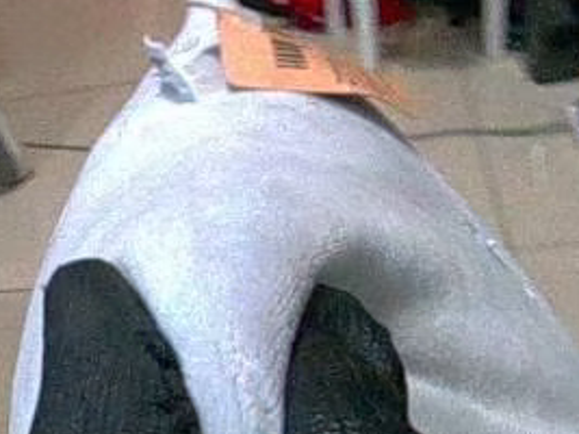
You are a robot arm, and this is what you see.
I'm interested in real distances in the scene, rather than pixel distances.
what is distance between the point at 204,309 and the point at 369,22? Best guess: 133.8 centimeters.
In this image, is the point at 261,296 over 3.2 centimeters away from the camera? Yes.
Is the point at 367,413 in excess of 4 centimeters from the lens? Yes.
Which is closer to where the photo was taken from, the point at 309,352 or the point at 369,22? The point at 309,352 is the nearer one.
